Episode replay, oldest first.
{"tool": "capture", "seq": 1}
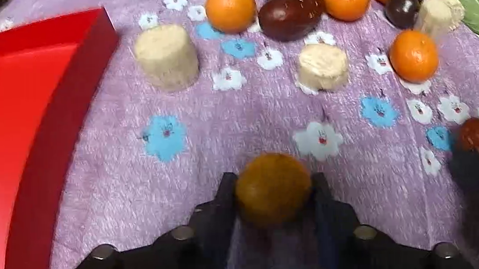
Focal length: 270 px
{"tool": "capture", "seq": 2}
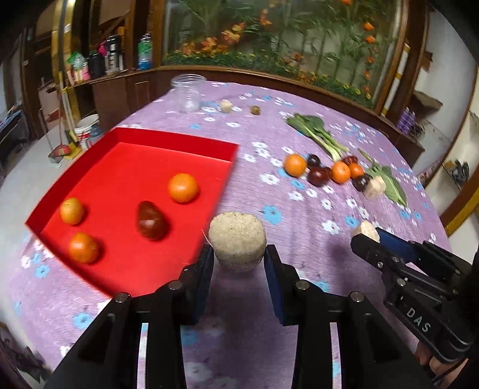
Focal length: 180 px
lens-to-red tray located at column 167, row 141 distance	10.5 in.
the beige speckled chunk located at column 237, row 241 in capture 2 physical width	1.4 in.
